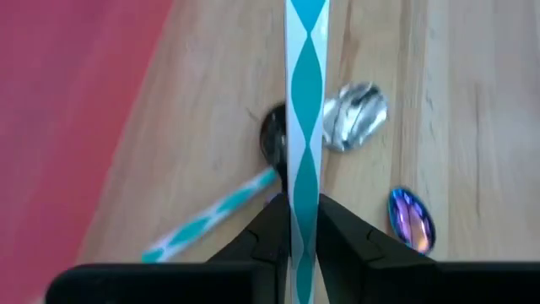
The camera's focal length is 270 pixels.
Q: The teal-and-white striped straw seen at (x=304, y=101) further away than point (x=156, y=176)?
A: nope
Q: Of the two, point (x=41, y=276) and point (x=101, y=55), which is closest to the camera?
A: point (x=41, y=276)
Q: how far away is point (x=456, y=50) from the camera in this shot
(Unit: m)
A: 0.234 meters
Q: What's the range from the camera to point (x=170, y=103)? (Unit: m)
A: 0.173 meters
